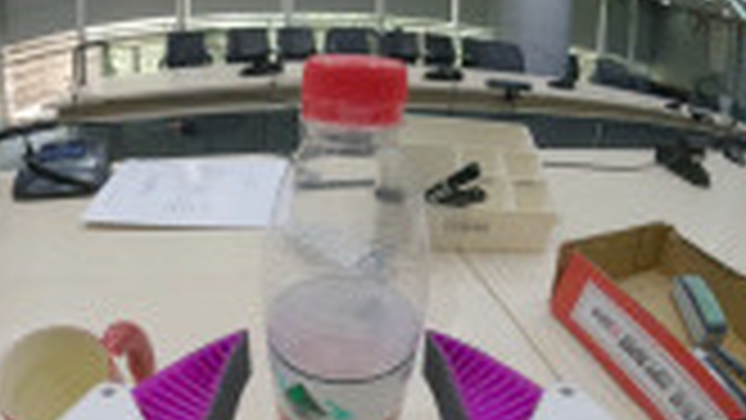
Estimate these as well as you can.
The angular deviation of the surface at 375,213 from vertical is 15 degrees.
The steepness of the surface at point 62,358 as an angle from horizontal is 1 degree.
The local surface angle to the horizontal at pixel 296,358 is 86 degrees.
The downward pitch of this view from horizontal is 26 degrees.
